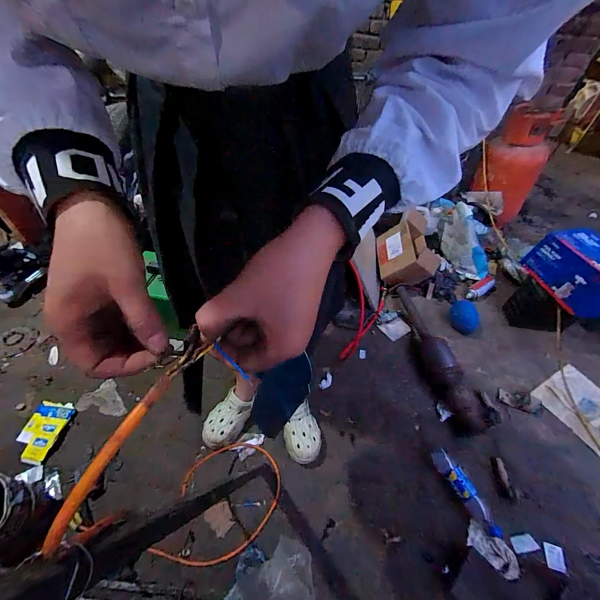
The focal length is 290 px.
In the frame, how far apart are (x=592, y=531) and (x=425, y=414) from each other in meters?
0.544

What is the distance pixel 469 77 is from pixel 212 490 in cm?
102.1

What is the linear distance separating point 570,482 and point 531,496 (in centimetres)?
13.0

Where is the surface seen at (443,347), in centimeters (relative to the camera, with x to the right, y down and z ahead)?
(57.6, 18.9, 115.8)

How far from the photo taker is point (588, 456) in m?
0.959

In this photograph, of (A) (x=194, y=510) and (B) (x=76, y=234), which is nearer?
(B) (x=76, y=234)

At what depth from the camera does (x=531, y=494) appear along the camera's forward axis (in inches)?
38.52

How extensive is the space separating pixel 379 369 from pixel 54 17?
3.892ft

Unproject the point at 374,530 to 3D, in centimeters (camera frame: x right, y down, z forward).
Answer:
(21.0, 64.9, 81.0)

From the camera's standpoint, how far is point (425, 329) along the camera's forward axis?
4.038ft

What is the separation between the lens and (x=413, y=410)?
1.043 metres

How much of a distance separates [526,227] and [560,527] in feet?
5.748

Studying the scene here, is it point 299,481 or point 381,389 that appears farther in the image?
point 381,389

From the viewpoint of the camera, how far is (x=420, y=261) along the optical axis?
1.252m

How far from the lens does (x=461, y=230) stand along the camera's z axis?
135.5 cm

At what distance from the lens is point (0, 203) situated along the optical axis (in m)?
1.215

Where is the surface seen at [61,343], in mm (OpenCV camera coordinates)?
(-163, 30, 197)

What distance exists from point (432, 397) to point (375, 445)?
0.280 meters

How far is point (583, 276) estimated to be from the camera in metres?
1.066

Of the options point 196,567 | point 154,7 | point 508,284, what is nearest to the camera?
point 154,7

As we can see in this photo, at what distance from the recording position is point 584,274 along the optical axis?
3.504ft

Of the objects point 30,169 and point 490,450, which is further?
point 490,450

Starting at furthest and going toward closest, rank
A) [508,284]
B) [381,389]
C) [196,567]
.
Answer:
[508,284], [381,389], [196,567]
